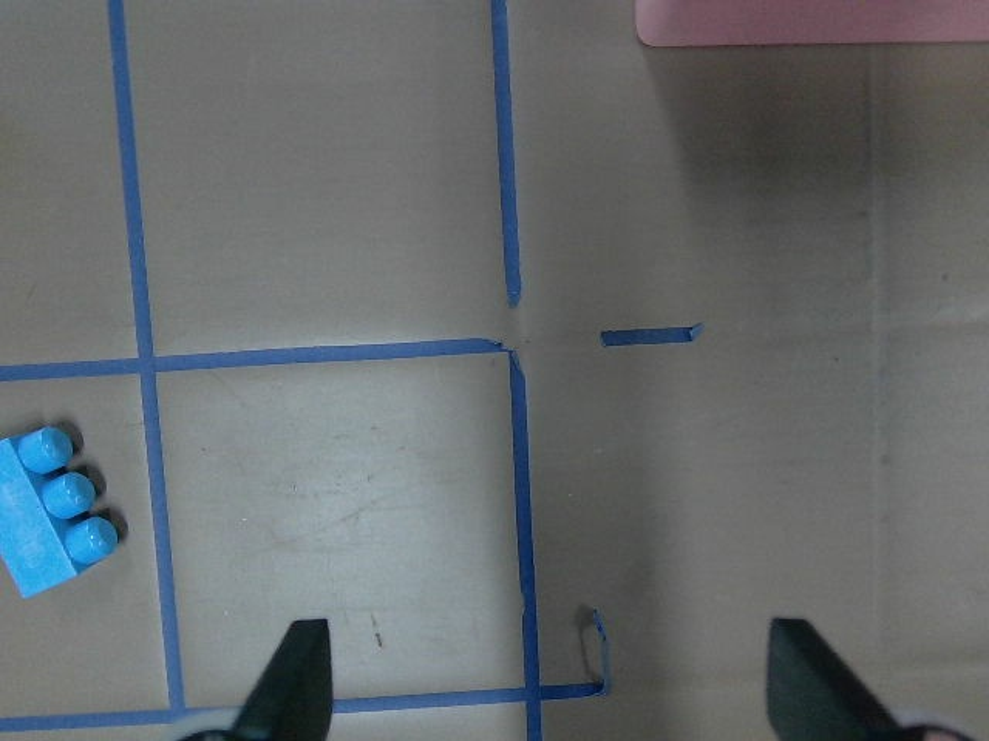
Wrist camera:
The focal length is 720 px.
Query: How big is the gap between the gripper tips and the glossy light blue three-stud brick? [centimeters] Leave out the unit.
Result: 40.9
